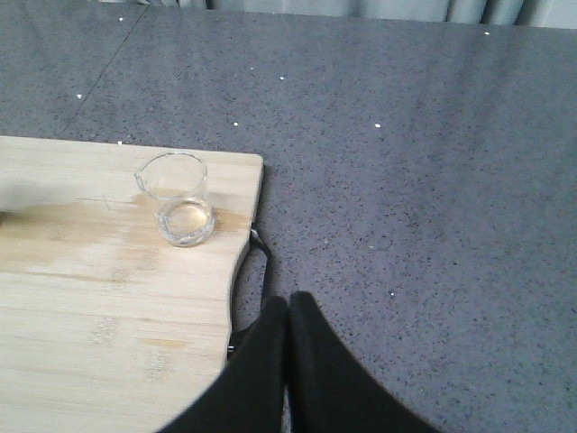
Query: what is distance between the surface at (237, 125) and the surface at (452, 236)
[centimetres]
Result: 24.6 cm
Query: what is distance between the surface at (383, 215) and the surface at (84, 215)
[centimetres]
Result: 25.5 cm
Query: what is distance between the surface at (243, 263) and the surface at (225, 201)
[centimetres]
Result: 5.8 cm
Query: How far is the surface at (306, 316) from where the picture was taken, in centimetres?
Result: 9.9 cm
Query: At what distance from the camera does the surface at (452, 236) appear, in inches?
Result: 14.9 in
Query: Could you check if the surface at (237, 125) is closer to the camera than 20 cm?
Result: No
